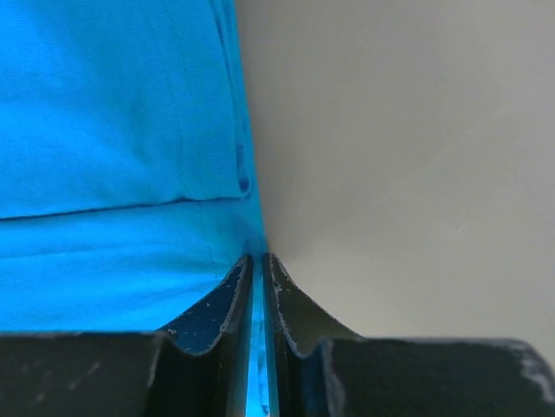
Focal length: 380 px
How far away does the surface at <47, 303> sit from the point where this was shot? (in cm)
15.8
Compare the depth of the surface at <185, 15> and the surface at <110, 183>; which is closer to the camera?
surface at <185, 15>
Depth order question: does the surface at <136, 53> come after the surface at <226, 206> going away from the camera? Yes or no?
No
How far away does the surface at <471, 153> sit from the point where this was shot? (in cm)
13.6
Between the surface at <136, 53> and the surface at <458, 143>, what's the distance? (in cm)
11.3
depth of the surface at <458, 143>
(in cm)
13.4
